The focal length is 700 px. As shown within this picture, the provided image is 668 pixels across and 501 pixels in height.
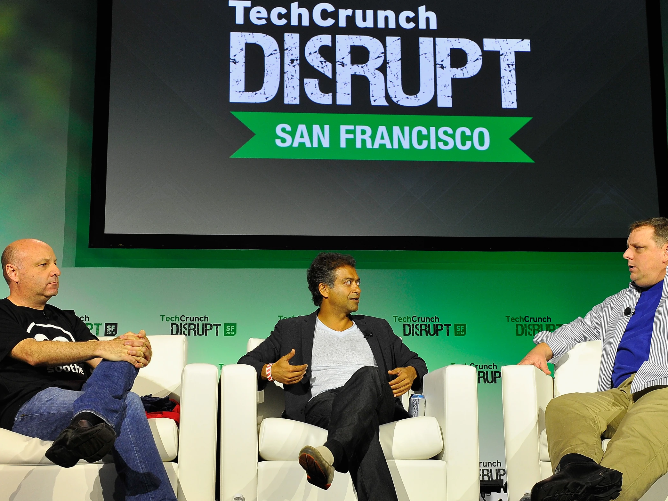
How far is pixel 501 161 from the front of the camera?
3.86 m

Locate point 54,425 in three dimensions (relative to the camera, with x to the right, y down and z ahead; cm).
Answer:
(-96, 60, 242)

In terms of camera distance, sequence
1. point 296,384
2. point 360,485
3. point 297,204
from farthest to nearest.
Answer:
point 297,204 → point 296,384 → point 360,485

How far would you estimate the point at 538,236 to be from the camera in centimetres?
379

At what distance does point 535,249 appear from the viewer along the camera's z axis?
149 inches

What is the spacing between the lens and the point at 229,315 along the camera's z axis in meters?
3.88

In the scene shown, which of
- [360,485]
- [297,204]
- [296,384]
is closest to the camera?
[360,485]

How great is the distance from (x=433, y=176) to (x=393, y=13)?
963mm

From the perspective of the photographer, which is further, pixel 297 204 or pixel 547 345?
pixel 297 204

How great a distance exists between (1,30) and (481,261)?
9.90 feet

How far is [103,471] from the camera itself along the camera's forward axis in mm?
2396

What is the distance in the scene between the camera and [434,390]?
2.70m

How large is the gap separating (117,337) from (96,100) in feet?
5.72

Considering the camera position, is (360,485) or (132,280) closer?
(360,485)

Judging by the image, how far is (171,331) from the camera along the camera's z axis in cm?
383

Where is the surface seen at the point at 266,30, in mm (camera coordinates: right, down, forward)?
(-374, -1219, 3888)

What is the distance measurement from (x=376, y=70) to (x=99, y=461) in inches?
98.7

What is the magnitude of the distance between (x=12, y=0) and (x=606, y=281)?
3771 millimetres

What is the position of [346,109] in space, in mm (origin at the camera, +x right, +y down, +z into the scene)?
(69, -779, 3867)

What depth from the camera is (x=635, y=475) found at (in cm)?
204

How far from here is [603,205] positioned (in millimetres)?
3840

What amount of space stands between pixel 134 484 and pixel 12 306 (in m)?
0.93
